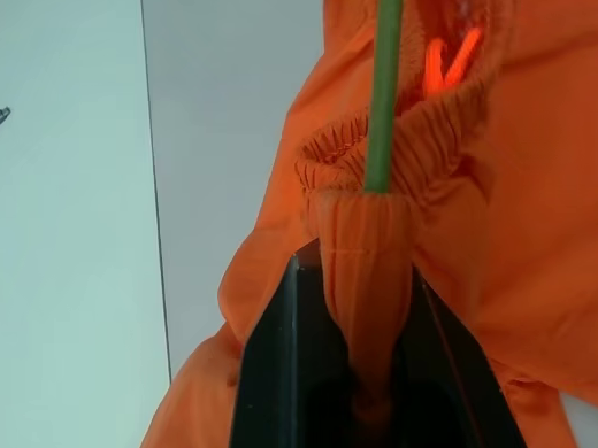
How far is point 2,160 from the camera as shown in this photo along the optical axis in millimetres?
397

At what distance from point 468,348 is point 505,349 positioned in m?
0.13

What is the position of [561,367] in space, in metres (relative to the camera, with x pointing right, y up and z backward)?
(0.099, -0.054, -0.170)

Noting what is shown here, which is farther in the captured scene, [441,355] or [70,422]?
[70,422]

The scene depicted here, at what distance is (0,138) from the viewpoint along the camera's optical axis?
40.7 cm

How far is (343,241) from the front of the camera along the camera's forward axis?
0.199ft

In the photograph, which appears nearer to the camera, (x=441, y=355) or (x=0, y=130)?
(x=441, y=355)

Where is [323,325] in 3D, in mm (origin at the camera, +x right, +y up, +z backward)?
(3, -14, -62)

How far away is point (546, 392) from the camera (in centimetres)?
17.3

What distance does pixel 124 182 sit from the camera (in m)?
0.33

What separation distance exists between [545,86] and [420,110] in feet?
0.53

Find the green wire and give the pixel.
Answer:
[384, 82]

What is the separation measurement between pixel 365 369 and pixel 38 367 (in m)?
0.33

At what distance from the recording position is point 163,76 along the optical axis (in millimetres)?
339

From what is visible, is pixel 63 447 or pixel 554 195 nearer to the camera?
pixel 554 195

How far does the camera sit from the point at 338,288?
0.203 ft

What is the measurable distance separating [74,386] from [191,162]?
0.548 feet

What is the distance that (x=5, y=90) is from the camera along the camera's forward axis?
0.42 metres
